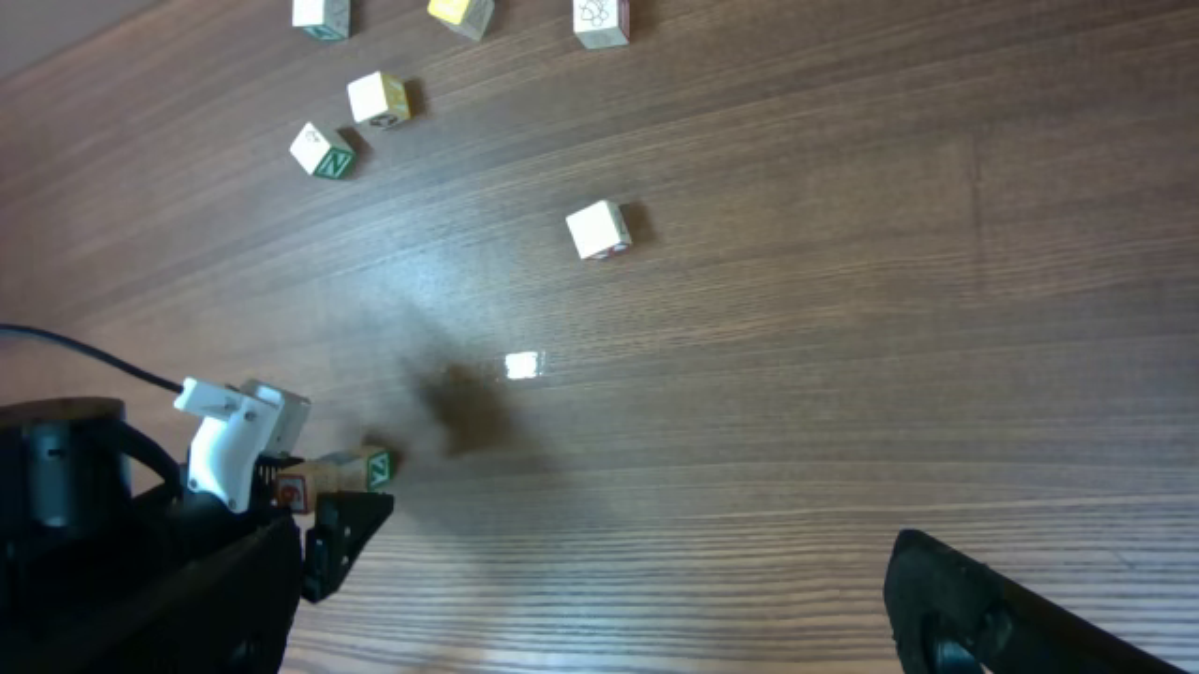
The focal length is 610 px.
To place the lone cube located at (598, 229) at the tower, would a person move it down or up in the picture? Return JSON. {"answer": "down"}
Seen in the photo, is the tower positioned left or right of the lone cube located at (598, 229)? Return JSON. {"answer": "left"}
Does the lone cube located at (598, 229) exceed the width that fits between gripper fingers opened to 2 cm? Return JSON. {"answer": true}
